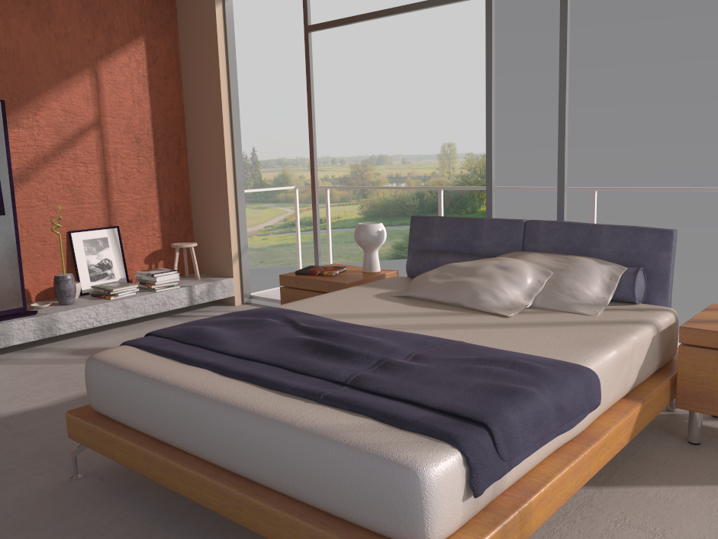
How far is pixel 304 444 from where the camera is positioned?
2.02m

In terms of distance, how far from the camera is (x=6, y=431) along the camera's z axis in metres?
3.56

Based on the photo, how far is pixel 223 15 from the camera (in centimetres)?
607

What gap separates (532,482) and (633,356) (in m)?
0.98

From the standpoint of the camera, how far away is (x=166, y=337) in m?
3.07

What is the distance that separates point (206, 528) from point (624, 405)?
1750mm

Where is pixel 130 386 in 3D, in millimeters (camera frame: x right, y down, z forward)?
(-891, 457, 2645)

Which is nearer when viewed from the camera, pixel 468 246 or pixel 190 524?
pixel 190 524

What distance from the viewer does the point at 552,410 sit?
220 centimetres

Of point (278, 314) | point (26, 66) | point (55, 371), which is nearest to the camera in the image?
point (278, 314)

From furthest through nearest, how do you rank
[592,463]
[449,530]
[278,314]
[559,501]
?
[278,314]
[592,463]
[559,501]
[449,530]

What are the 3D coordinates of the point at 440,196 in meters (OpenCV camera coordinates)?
(0.70, -0.62, 5.78)

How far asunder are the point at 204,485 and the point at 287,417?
457mm

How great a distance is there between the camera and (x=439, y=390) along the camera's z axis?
2.22 m

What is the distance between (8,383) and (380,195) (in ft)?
65.1

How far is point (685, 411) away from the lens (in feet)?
11.5

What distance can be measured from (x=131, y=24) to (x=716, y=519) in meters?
5.77

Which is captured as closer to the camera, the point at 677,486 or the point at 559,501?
the point at 559,501

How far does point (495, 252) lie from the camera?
4.12m

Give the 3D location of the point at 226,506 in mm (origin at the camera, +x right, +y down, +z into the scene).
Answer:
(-440, 789, 2254)

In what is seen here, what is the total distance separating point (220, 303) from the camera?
21.6ft

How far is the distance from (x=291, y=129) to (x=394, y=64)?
416 cm

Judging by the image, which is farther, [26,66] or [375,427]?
[26,66]
